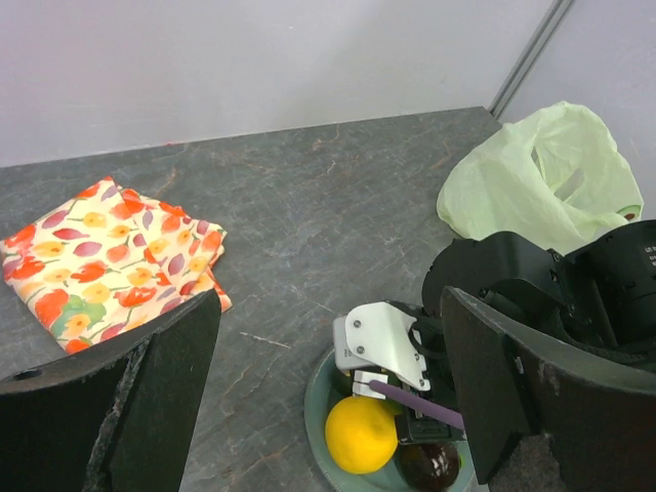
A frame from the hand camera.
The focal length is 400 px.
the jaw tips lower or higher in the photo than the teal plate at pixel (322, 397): Higher.
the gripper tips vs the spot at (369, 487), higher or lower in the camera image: Higher.
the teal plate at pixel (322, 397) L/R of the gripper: Left.
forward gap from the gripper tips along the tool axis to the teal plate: 0.087 m.
